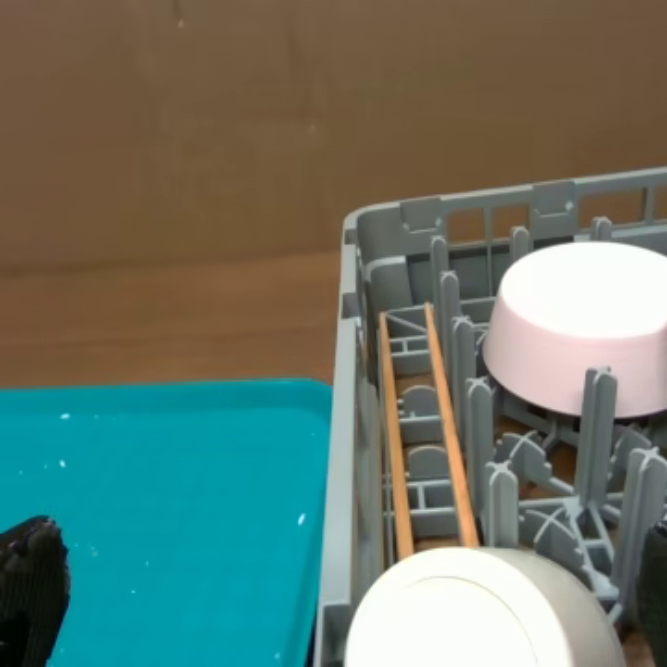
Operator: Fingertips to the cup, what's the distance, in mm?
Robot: 63mm
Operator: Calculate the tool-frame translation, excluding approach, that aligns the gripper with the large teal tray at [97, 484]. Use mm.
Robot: 157mm to the left; 168mm down
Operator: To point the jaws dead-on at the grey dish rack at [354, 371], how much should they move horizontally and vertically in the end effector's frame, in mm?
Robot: 1mm to the right; 53mm down
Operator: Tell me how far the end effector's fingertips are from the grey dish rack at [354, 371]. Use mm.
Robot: 167mm
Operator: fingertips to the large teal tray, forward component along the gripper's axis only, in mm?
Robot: 224mm
